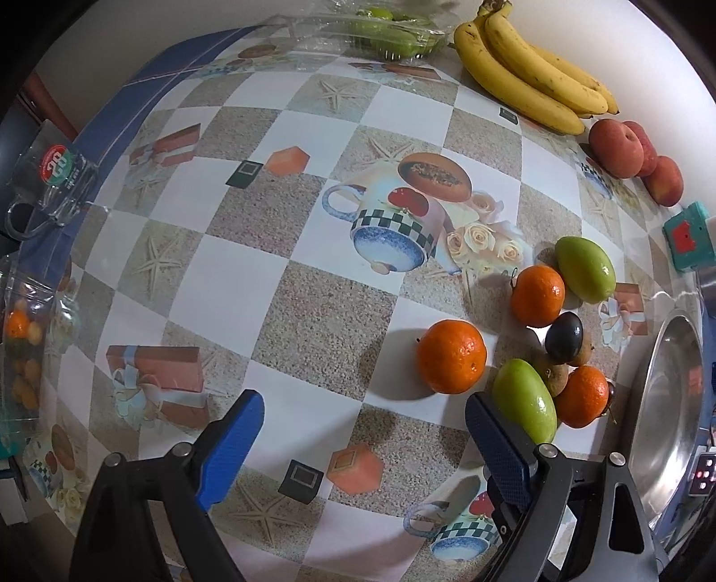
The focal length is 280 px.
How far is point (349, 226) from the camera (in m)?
0.164
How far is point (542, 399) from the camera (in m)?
0.118
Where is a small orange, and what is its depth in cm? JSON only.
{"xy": [451, 350], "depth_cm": 12.1}
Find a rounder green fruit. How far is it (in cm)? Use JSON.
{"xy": [520, 395], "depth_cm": 12.0}
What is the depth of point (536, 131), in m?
0.189
